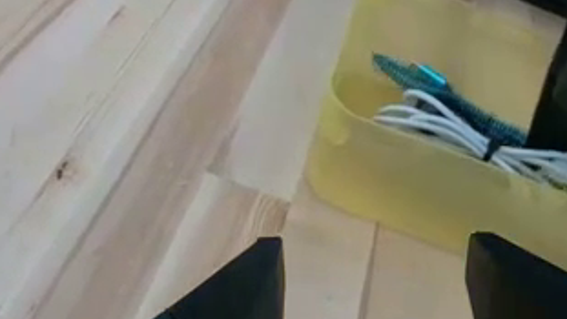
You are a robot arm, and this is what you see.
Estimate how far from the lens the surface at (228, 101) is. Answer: Roughly 32.7 centimeters.
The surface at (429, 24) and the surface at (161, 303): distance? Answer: Just about 21.8 centimeters.
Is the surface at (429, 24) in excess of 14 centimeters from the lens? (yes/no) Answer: yes
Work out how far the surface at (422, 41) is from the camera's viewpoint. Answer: Its depth is about 34.9 centimeters.
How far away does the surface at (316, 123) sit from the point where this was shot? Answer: Around 33.3 centimeters.
